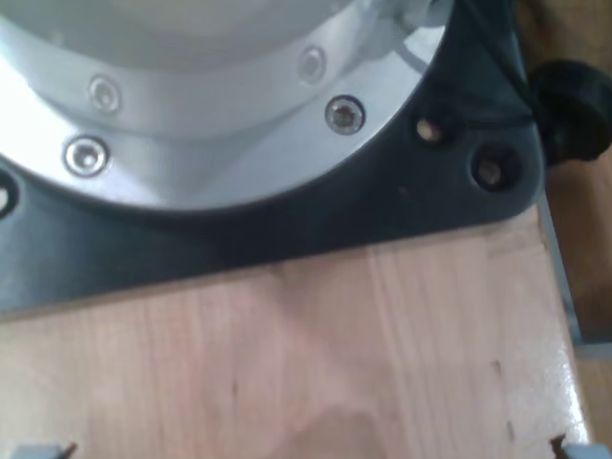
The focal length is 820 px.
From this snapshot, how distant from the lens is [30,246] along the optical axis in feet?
0.584

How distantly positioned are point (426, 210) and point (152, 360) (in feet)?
0.229

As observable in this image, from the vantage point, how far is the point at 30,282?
0.177 m

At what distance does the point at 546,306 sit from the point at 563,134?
41 millimetres

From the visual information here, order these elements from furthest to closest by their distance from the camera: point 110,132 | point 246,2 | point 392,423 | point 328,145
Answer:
1. point 392,423
2. point 328,145
3. point 110,132
4. point 246,2

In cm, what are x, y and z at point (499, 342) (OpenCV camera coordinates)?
(4.5, 2.6, 18.8)

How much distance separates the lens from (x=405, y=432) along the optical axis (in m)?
0.184

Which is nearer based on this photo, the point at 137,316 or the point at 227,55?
the point at 227,55

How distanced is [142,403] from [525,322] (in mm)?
89

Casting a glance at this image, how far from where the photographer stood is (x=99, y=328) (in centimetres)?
18.1

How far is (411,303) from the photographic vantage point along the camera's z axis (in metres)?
0.188

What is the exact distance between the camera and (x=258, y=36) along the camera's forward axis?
98 millimetres

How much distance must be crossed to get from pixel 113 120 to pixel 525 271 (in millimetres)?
107

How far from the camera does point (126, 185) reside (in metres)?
0.163

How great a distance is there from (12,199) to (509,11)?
11.7 cm

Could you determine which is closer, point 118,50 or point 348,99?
point 118,50

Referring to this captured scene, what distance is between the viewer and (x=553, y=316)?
19.0 cm

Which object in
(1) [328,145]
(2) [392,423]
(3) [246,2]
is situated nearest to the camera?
(3) [246,2]

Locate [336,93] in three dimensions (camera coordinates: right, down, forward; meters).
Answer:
(0.005, -0.023, 0.138)

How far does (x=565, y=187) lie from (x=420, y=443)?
0.912 metres

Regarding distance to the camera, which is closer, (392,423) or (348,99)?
(348,99)

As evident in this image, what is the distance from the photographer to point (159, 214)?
0.164 metres

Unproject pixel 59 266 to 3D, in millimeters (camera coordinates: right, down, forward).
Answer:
(-53, 8, 178)
